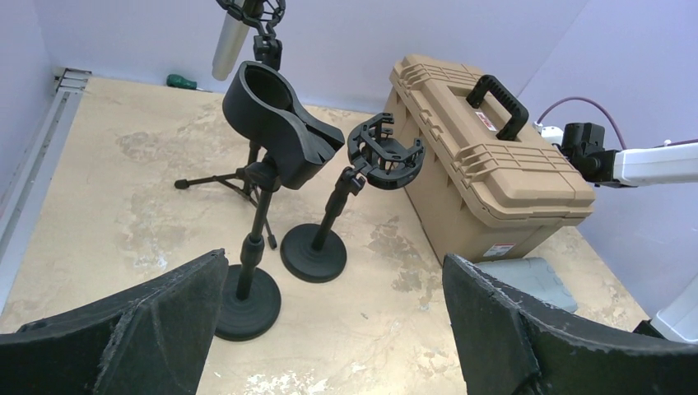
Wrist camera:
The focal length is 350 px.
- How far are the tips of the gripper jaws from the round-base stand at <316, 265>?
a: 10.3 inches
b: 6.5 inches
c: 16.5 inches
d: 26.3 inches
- c: 16.5 inches
